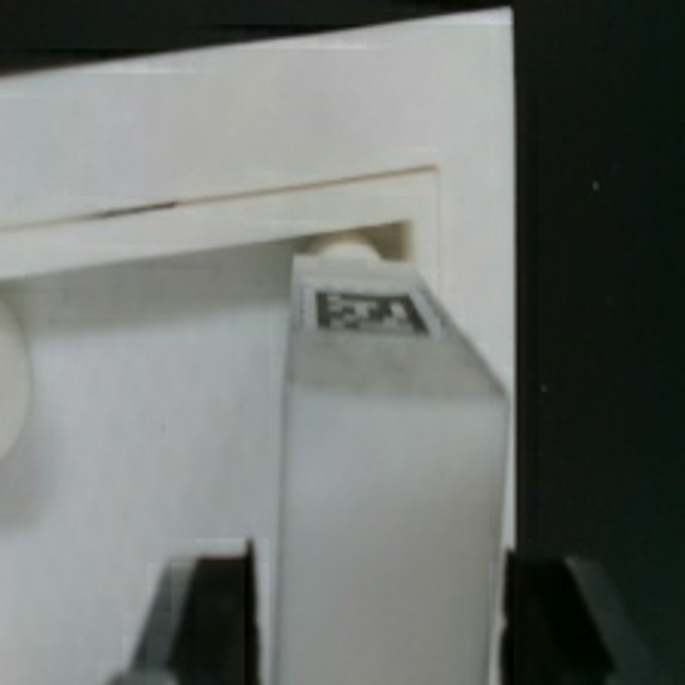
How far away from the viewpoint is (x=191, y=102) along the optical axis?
11.9 centimetres

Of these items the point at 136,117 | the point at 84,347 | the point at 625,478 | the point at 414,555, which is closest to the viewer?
the point at 414,555

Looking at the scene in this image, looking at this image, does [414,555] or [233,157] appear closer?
[414,555]

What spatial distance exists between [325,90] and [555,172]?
81 millimetres

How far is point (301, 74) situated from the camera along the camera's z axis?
0.120 meters

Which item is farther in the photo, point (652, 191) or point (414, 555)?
point (652, 191)

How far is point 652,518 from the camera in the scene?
0.176 m

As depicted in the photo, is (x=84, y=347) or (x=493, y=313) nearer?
(x=493, y=313)

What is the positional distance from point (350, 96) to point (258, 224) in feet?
0.098

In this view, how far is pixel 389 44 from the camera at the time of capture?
120 millimetres

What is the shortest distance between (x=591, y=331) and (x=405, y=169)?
0.270 feet

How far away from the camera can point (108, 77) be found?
11.7cm

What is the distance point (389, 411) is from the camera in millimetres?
68

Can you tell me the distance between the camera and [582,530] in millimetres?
175

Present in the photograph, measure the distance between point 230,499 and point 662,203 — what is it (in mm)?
154

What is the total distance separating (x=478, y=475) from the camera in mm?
71

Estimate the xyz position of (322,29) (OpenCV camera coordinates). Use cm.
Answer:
(-0.8, -5.3, 14.7)

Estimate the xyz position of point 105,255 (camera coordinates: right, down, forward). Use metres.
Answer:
(-0.062, -0.012, 0.123)

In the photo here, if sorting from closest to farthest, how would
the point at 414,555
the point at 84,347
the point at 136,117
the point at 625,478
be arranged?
1. the point at 414,555
2. the point at 136,117
3. the point at 84,347
4. the point at 625,478

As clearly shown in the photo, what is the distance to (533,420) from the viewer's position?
0.550 feet

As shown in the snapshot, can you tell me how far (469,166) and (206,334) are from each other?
8.6cm

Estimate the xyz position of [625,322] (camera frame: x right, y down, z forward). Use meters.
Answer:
(0.095, -0.003, 0.165)
